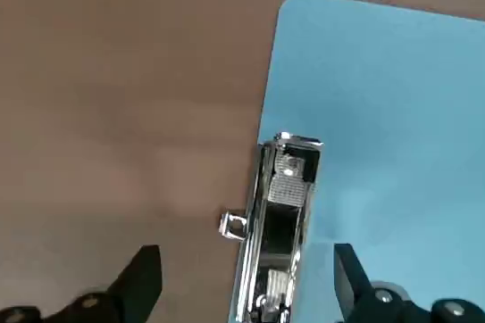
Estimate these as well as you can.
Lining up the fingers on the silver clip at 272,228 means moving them one centimetre to the right and one centimetre up.
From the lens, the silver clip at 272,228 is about sixteen centimetres away.
